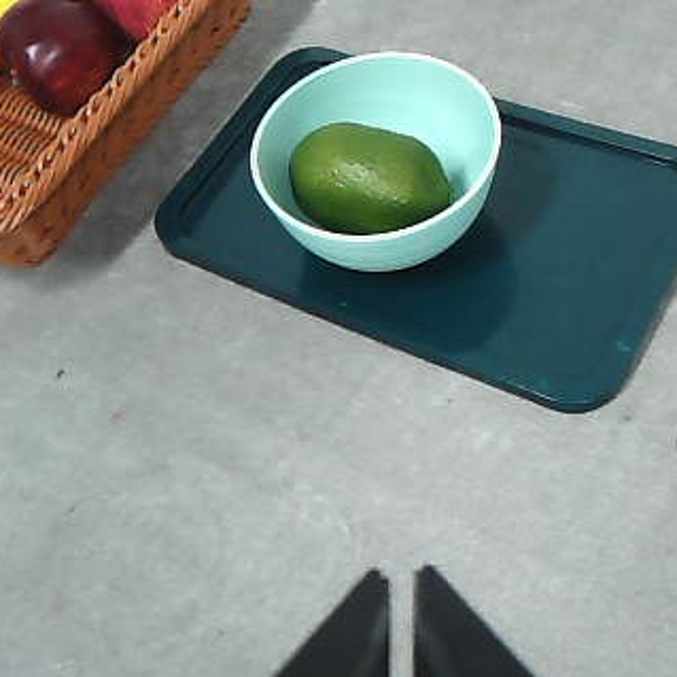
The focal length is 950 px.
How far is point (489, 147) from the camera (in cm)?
45.0
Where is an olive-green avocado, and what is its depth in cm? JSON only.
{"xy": [370, 177], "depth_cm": 45.3}
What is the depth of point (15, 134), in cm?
55.6
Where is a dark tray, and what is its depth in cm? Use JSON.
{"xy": [591, 268], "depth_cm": 46.3}
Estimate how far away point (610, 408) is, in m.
0.427
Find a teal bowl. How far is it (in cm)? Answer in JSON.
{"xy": [374, 88], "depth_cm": 48.6}
